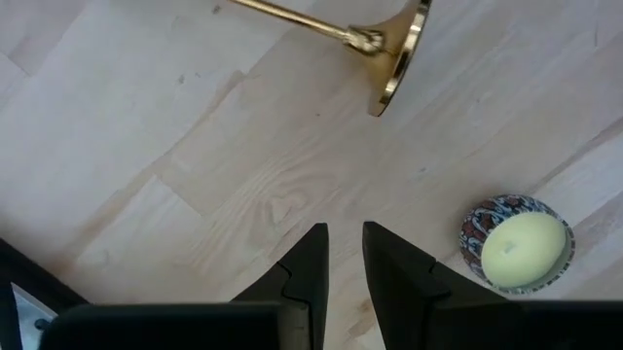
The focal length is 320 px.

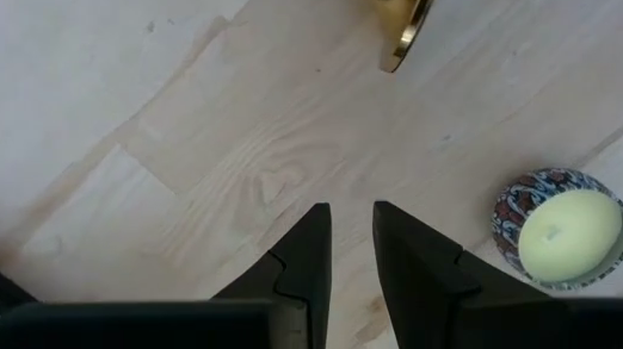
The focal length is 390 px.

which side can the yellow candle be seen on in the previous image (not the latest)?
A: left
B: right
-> B
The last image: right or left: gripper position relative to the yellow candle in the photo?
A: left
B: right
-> A
